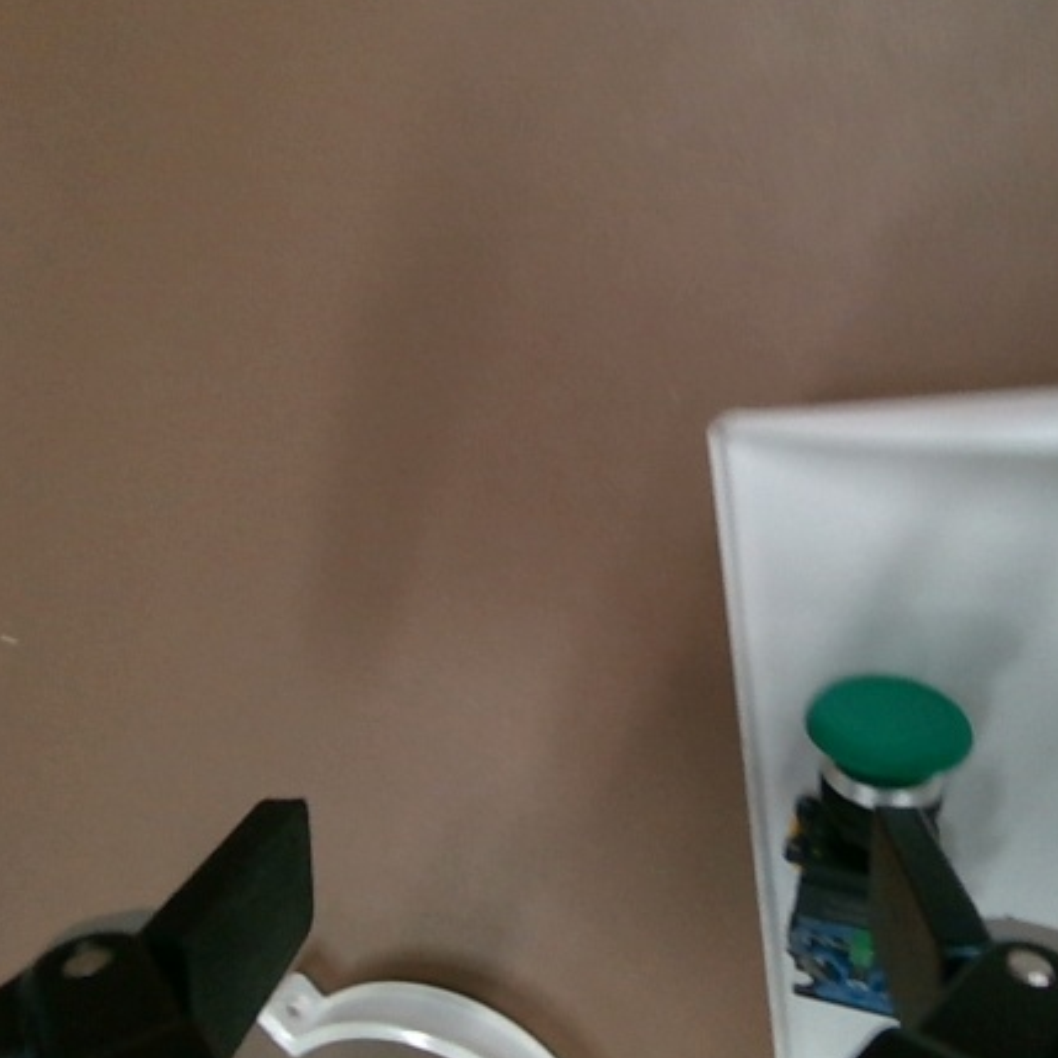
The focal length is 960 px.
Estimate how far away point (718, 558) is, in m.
0.321
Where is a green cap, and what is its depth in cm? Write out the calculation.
Position in the image: (889, 731)
Opposite edges: (841, 679), (935, 774)
Size in the image = √((935 - 841)² + (774 - 679)²) = 134 px
True size ≈ 4.0 cm
Depth = focal length · true size / size in the image = 960 · 4.0 / 134 = 28.7 cm
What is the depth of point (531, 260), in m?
0.312
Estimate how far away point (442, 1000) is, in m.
0.384
